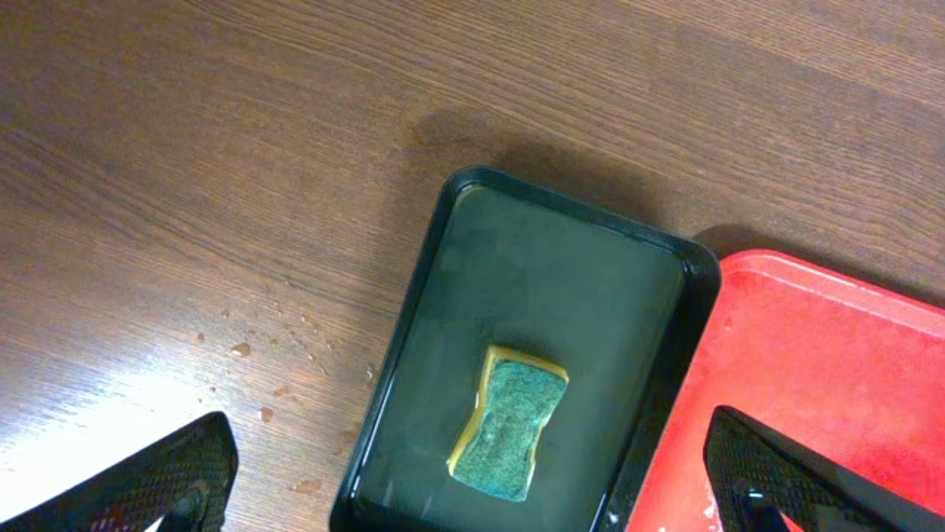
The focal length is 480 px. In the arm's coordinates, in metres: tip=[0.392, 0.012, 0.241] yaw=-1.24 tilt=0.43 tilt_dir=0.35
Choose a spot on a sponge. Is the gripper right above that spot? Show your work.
Sponge: at (523, 383)
Going straight down, the gripper lands at: (477, 306)
Gap right in the picture ≈ 0.031 m
Gap up in the picture ≈ -0.049 m
Picture right, in the arm's axes = (cos(yaw), sin(yaw)) = (cos(-1.24), sin(-1.24)) = (0.325, -0.946)
Picture up, in the arm's axes = (-sin(yaw), cos(yaw)) = (0.946, 0.325)
Move = gap right × picture right + gap up × picture up = 0.031 × (0.325, -0.946) + (-0.049) × (0.946, 0.325) = (-0.036, -0.045) m
Goal = tip + move = (0.392, 0.012) + (-0.036, -0.045) = (0.356, -0.033) m
Distance to move = √((-0.036)² + (-0.045)²) = 0.058 m
Lined up (within 0.02 m)? 0.058 ≥ 0.02, so no
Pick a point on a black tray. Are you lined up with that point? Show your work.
Black tray: at (550, 280)
Going straight down, the gripper lands at: (477, 306)
Gap right in the picture ≈ 0.051 m
Gap up in the picture ≈ 0.019 m
Picture right, in the arm's axes = (cos(yaw), sin(yaw)) = (cos(-1.24), sin(-1.24)) = (0.325, -0.946)
Picture up, in the arm's axes = (-sin(yaw), cos(yaw)) = (0.946, 0.325)
Move = gap right × picture right + gap up × picture up = 0.051 × (0.325, -0.946) + 0.019 × (0.946, 0.325) = (0.035, -0.042) m
Goal = tip + move = (0.392, 0.012) + (0.035, -0.042) = (0.427, -0.030) m
Distance to move = √(0.035² + (-0.042)²) = 0.055 m
Lined up (within 0.02 m)? 0.055 ≥ 0.02, so no
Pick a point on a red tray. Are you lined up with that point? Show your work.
Red tray: at (821, 352)
Going straight down, the gripper lands at: (477, 306)
Gap right in the picture ≈ 0.251 m
Gap up in the picture ≈ -0.031 m
Picture right, in the arm's axes = (cos(yaw), sin(yaw)) = (cos(-1.24), sin(-1.24)) = (0.325, -0.946)
Picture up, in the arm's axes = (-sin(yaw), cos(yaw)) = (0.946, 0.325)
Move = gap right × picture right + gap up × picture up = 0.251 × (0.325, -0.946) + (-0.031) × (0.946, 0.325) = (0.052, -0.248) m
Goal = tip + move = (0.392, 0.012) + (0.052, -0.248) = (0.444, -0.236) m
Distance to move = √(0.052² + (-0.248)²) = 0.253 m
Lined up (within 0.02 m)? 0.253 ≥ 0.02, so no
